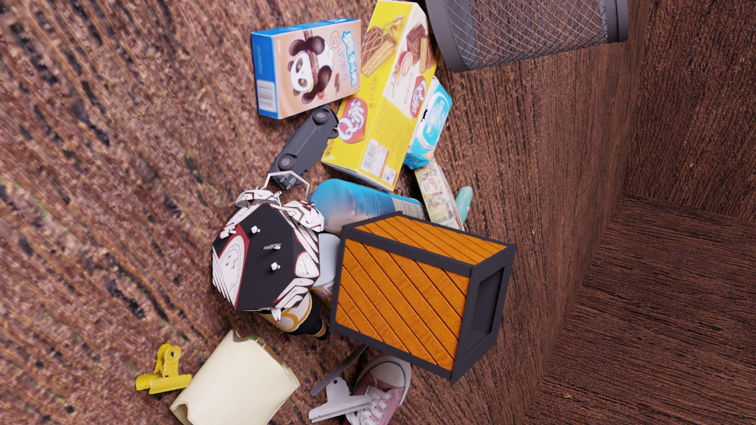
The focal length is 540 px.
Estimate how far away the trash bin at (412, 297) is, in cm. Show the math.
Edges: (336, 270), (502, 316)
Actual size across the view ≈ 21.6 cm
Size in pixels = √((502 - 336)² + (316 - 270)²) = 172 px
Depth = focal length × actual size / size in pixels = 540 × 21.6 / 172 = 67.8 cm
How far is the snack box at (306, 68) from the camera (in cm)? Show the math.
Edges: (253, 67), (360, 67)
Actual size across the view ≈ 12.1 cm
Size in pixels = 360 - 253 = 107 px
Depth = focal length × actual size / size in pixels = 540 × 12.1 / 107 = 61.1 cm
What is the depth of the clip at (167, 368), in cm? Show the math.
Edges: (136, 377), (192, 377)
Actual size across the view ≈ 5.7 cm
Size in pixels = 192 - 136 = 56 px
Depth = focal length × actual size / size in pixels = 540 × 5.7 / 56 = 55.0 cm
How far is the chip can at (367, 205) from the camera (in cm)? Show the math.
Edges: (324, 223), (422, 205)
Actual size across the view ≈ 14.5 cm
Size in pixels = √((422 - 324)² + (223 - 205)²) = 100 px
Depth = focal length × actual size / size in pixels = 540 × 14.5 / 100 = 78.3 cm
